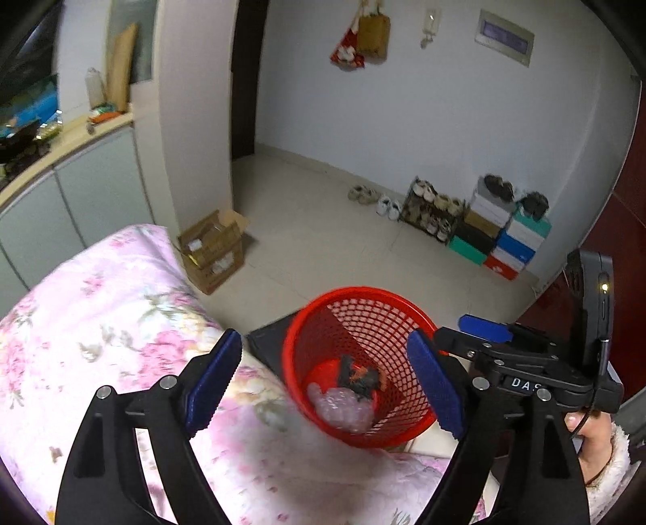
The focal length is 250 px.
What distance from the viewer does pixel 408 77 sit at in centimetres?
122.1

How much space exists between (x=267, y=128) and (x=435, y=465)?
8.069 feet

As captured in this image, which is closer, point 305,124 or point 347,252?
point 347,252

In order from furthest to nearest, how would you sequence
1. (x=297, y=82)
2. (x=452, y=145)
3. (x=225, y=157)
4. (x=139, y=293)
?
(x=297, y=82) > (x=452, y=145) > (x=225, y=157) > (x=139, y=293)

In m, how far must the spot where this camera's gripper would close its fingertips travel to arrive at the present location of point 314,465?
0.132

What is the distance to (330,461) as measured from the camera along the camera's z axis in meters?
0.164

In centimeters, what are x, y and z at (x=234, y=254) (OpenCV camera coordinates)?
(-40.3, -6.5, 109.5)

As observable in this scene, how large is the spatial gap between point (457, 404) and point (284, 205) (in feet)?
5.396

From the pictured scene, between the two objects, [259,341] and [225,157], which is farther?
[225,157]

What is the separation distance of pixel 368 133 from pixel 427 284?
117.1 cm

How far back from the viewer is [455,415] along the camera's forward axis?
61 millimetres

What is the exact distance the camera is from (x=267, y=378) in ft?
0.738

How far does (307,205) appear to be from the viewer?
5.425ft

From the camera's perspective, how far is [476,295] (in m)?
1.315

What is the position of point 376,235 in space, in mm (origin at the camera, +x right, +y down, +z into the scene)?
(339, -205, 1533)

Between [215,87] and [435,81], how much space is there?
1.335 metres

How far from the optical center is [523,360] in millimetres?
113

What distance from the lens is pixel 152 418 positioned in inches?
1.94

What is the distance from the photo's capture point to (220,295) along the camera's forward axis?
1.064 m

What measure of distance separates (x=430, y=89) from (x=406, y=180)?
0.734 meters

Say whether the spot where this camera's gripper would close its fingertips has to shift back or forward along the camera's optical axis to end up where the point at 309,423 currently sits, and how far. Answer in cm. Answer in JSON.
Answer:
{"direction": "forward", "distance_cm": 6.4}

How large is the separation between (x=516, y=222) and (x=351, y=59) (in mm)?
1534

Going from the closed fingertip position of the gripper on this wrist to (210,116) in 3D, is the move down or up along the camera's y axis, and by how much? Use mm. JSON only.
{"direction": "up", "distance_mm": 609}

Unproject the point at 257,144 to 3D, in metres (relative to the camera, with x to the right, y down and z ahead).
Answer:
(-0.637, -1.219, 2.177)

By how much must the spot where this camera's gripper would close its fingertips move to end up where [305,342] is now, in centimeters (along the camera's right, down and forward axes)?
(-2.3, 6.6, 19.7)

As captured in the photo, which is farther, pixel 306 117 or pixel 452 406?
pixel 306 117

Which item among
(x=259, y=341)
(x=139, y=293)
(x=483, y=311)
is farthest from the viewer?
(x=483, y=311)
